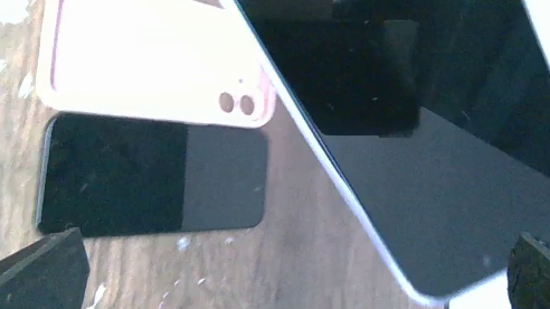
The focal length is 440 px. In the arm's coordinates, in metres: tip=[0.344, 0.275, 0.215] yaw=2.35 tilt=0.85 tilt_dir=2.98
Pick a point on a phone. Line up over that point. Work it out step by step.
Phone: pixel (119, 176)
Where the gripper would land: (66, 174)
Gap right in the image ≈ 0.029 m
Gap up in the image ≈ -0.003 m
Image right, in the arm's axes = (cos(yaw), sin(yaw)) = (cos(2.35), sin(2.35)) = (-0.703, 0.711)
Image up, in the arm's axes = (-sin(yaw), cos(yaw)) = (-0.711, -0.703)
Move = gap right * image right + gap up * image up = 0.029 * (-0.703, 0.711) + (-0.003) * (-0.711, -0.703) = (-0.018, 0.023) m
Goal = tip + move = (0.344, 0.275) + (-0.018, 0.023) = (0.326, 0.298) m
Length of the move = sqrt((-0.018)^2 + 0.023^2) = 0.029 m
Lined up before moving (within 0.02 m)? 0.029 >= 0.02, so no
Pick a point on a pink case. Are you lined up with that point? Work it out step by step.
Pink case: pixel (129, 50)
Where the gripper would land: (66, 174)
Gap right in the image ≈ 0.034 m
Gap up in the image ≈ 0.072 m
Image right, in the arm's axes = (cos(yaw), sin(yaw)) = (cos(2.35), sin(2.35)) = (-0.703, 0.711)
Image up, in the arm's axes = (-sin(yaw), cos(yaw)) = (-0.711, -0.703)
Move = gap right * image right + gap up * image up = 0.034 * (-0.703, 0.711) + 0.072 * (-0.711, -0.703) = (-0.075, -0.026) m
Goal = tip + move = (0.344, 0.275) + (-0.075, -0.026) = (0.269, 0.249) m
Length of the move = sqrt((-0.075)^2 + (-0.026)^2) = 0.079 m
Lined up (within 0.02 m)? 0.079 >= 0.02, so no
